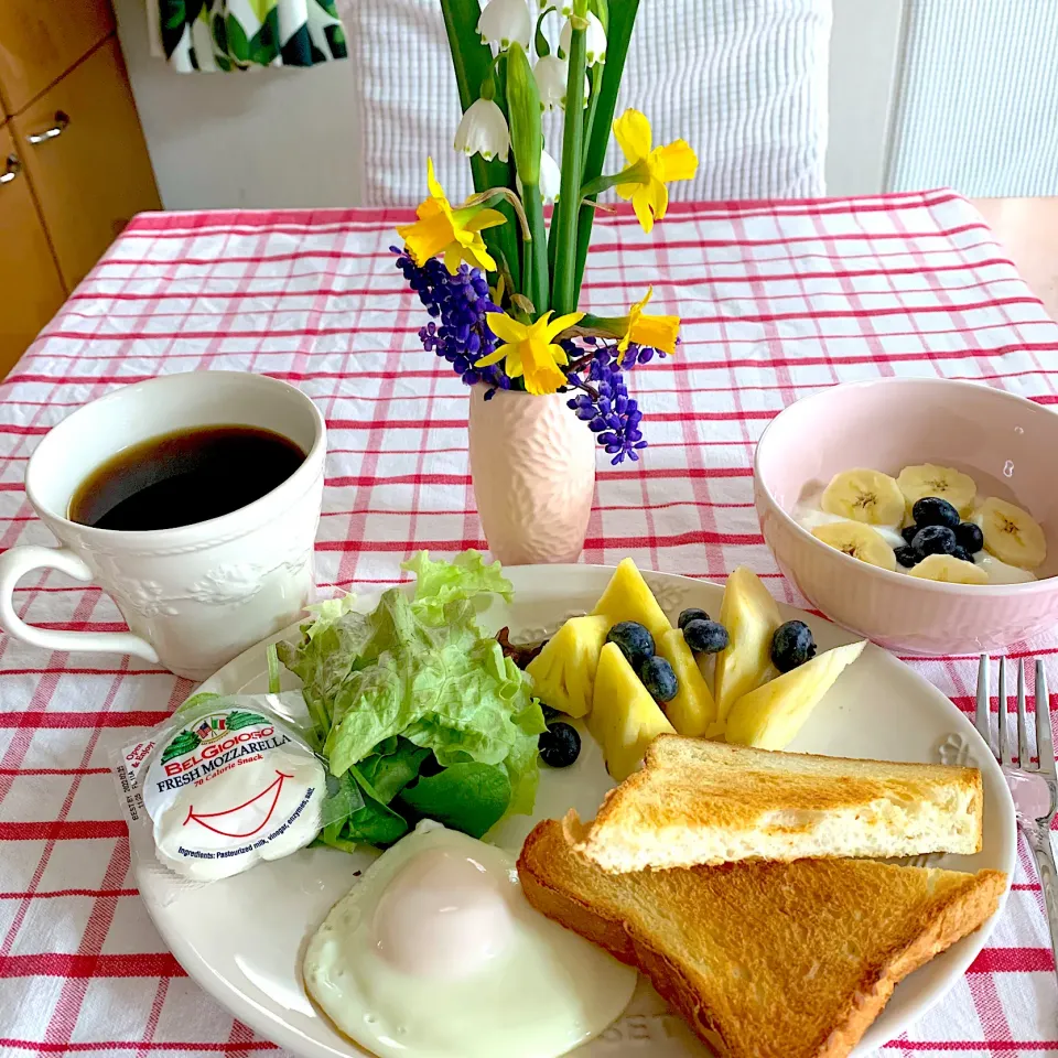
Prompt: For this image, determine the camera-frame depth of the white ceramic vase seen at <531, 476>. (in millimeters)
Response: 529mm

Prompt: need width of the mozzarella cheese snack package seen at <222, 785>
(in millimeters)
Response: 57mm

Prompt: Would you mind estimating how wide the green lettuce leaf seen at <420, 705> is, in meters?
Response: 0.077m

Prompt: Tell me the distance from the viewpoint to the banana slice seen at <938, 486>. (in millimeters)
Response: 569mm

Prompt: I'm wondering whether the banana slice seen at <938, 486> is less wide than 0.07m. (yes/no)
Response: Yes

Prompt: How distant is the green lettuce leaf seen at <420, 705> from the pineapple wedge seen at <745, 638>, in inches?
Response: 4.4in

